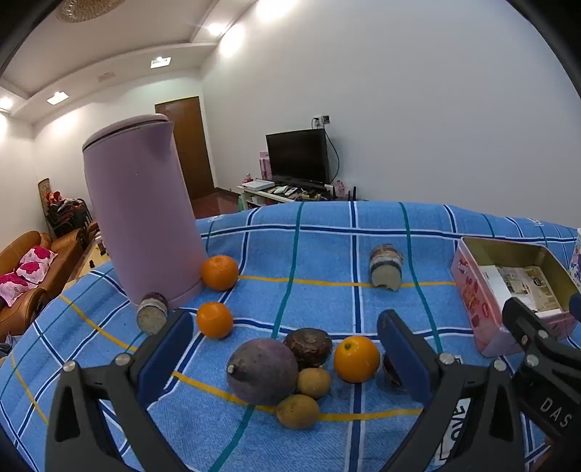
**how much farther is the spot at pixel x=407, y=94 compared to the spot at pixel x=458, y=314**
Roughly 76cm

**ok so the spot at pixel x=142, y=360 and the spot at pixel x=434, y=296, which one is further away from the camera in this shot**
The spot at pixel x=434, y=296

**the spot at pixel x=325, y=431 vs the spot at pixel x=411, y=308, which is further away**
The spot at pixel x=411, y=308

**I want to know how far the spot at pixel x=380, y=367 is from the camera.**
Roughly 15cm

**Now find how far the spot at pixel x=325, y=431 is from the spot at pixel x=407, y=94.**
Roughly 152cm

